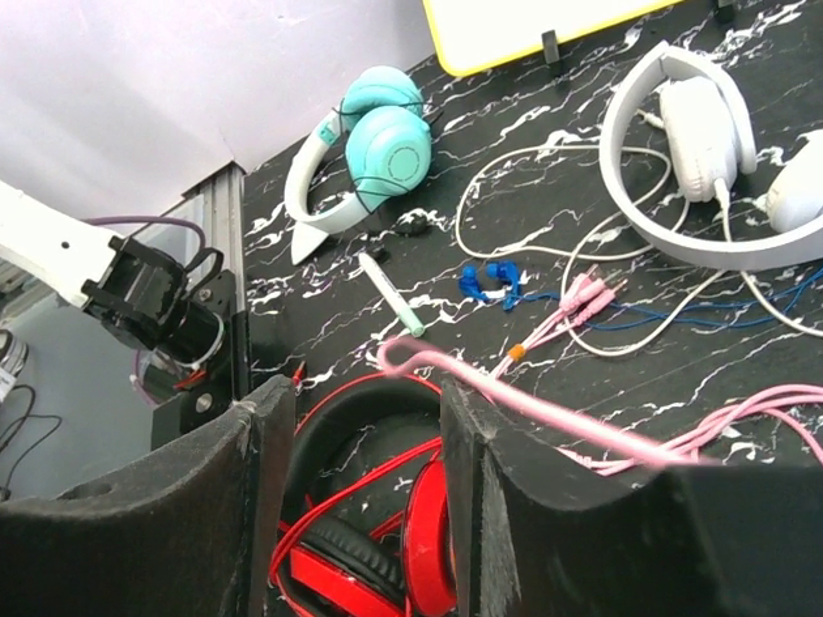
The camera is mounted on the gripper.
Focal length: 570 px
1. Reading the picture like a line of English text, which of the padded ear cup at (x=691, y=101) or the white pen at (x=371, y=268) would you reach first?
the white pen
2. If someone said the padded ear cup at (x=691, y=101) is to the right of the white pen at (x=371, y=268) in this photo, would they be right?
yes
